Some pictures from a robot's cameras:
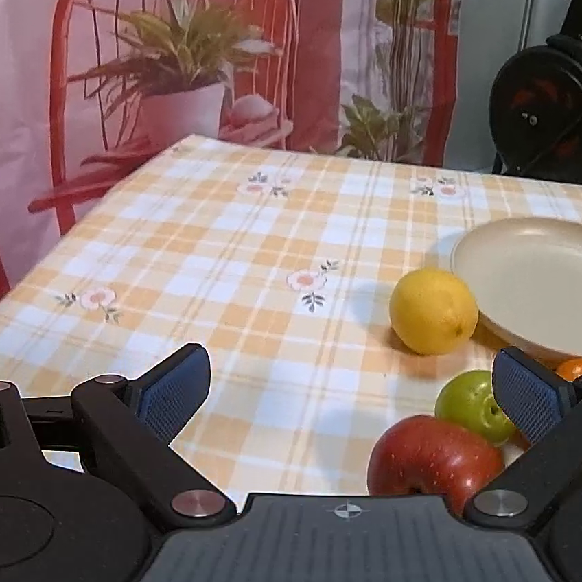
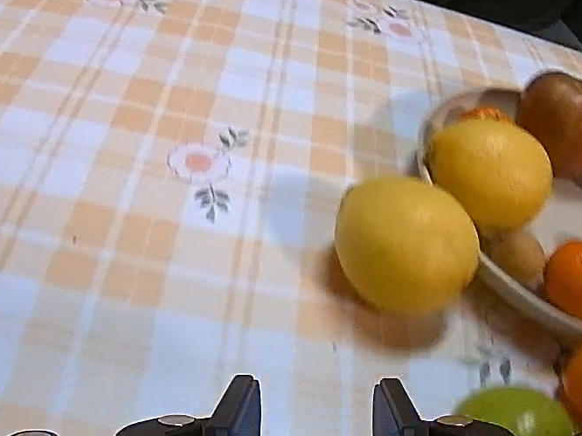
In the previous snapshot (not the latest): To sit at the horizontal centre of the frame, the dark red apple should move left.
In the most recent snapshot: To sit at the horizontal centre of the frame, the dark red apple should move left.
